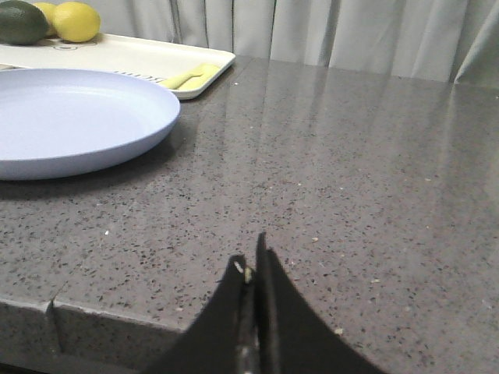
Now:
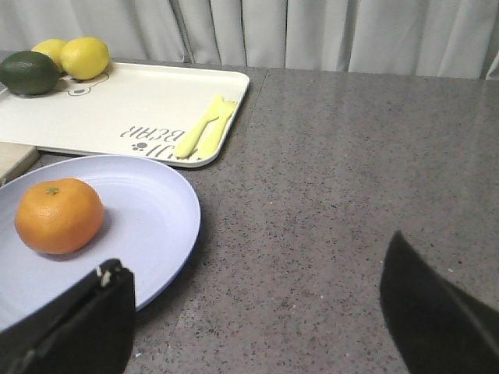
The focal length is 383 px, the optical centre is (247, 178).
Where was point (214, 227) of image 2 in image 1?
[191, 136]
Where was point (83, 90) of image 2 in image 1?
[70, 48]
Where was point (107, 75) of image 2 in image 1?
[95, 43]
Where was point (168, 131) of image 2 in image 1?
[151, 77]
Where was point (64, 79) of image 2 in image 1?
[52, 40]
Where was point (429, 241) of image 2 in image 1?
[406, 162]
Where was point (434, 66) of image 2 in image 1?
[408, 67]
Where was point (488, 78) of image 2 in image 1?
[456, 82]
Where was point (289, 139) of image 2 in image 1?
[271, 95]
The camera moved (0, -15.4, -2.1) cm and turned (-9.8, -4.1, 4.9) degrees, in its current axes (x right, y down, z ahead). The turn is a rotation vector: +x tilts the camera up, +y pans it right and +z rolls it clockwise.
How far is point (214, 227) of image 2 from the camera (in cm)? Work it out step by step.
In image 1: (191, 136)
Lens distortion: small
Corrected for the turn = (191, 136) rotated by (9.8, 4.1, -4.9) degrees = (211, 72)
Parallax in y = 72 - 227 = -155 px
Pixels from centre = 72 - 178 = -106 px
Depth = (focal length × move down - pixels from centre × move ahead) / parallax = (383 × (-15.4) - (-106) × (-2.1)) / (-155) = (-5898.2 - 222.6) / (-155) = -6120.8 / (-155) = 39.5 cm
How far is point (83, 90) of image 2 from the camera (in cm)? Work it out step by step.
In image 1: (70, 48)
Lens distortion: small
Corrected for the turn = (70, 48) rotated by (9.8, 4.1, -4.9) degrees = (77, -9)
Parallax in y = -9 - 90 = -99 px
Pixels from centre = -9 - 178 = -187 px
Depth = (focal length × move down - pixels from centre × move ahead) / parallax = (383 × (-15.4) - (-187) × (-2.1)) / (-99) = (-5898.2 - 392.7) / (-99) = -6290.9 / (-99) = 63.5 cm
